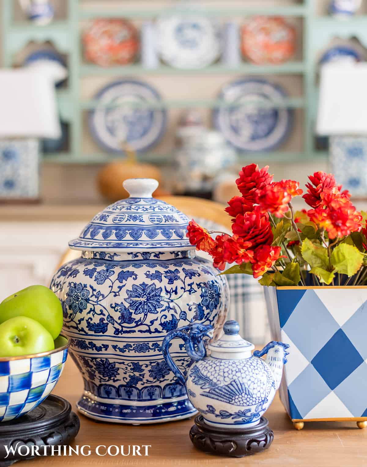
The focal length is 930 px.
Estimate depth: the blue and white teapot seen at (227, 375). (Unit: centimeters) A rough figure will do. 112cm.
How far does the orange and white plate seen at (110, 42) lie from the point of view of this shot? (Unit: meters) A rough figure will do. 3.29m.
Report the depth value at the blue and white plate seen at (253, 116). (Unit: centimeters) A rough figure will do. 328cm.
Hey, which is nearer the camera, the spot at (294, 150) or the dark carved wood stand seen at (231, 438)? The dark carved wood stand seen at (231, 438).
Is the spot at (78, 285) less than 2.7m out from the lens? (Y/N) Y.
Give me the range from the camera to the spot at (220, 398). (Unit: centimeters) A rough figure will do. 112cm.
